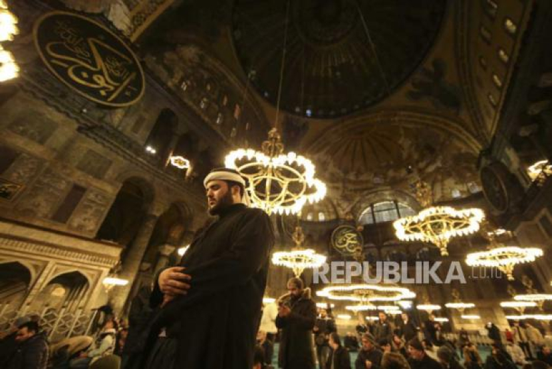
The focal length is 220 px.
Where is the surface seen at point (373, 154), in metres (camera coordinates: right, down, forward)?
(7.65, -2.38, 17.52)

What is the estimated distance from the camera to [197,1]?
1012 cm

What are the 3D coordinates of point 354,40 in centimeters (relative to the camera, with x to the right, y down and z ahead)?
(469, -868, 1338)

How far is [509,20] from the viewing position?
741 centimetres

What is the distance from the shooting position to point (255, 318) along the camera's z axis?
1130mm

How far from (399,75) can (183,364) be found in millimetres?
16357

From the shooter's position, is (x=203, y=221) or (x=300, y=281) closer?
(x=300, y=281)

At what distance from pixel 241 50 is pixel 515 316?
19.3 m

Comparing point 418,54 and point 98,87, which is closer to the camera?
point 98,87

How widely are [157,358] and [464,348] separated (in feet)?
28.0

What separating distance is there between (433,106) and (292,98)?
8.66 m

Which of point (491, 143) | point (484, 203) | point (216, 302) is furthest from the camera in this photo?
point (484, 203)

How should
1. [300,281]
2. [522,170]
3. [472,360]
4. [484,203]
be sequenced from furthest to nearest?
[484,203] > [522,170] > [472,360] > [300,281]

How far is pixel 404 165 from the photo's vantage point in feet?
54.1

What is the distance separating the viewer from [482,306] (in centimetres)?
1291

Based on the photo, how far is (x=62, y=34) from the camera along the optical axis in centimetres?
615

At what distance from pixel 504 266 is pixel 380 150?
1009 cm

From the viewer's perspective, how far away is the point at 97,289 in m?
6.23

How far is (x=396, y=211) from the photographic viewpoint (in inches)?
698

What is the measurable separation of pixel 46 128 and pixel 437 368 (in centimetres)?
977

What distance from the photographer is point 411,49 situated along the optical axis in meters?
12.3

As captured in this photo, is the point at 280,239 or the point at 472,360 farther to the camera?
the point at 280,239

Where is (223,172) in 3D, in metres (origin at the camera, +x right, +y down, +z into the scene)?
(-0.38, -0.09, 1.62)
